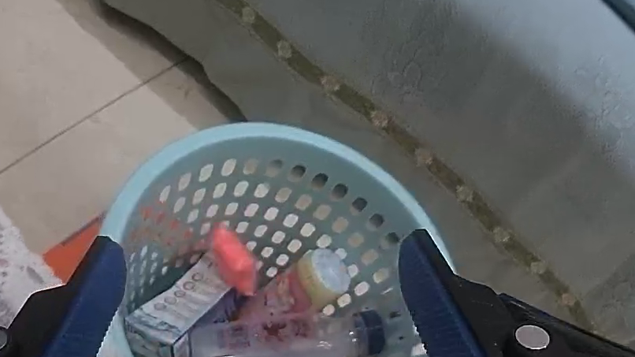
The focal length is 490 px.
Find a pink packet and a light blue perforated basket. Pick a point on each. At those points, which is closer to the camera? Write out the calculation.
Pink packet: pixel (233, 257), depth: about 42.5 cm
Light blue perforated basket: pixel (178, 166), depth: about 33.7 cm
Compare the depths: 33.7 < 42.5
Closer to the camera: light blue perforated basket
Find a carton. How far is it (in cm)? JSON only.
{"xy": [178, 300], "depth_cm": 40.4}
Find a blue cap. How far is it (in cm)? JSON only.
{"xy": [376, 332], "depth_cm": 37.6}
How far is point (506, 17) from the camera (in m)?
0.519
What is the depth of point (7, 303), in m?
0.170
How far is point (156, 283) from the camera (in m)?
0.434
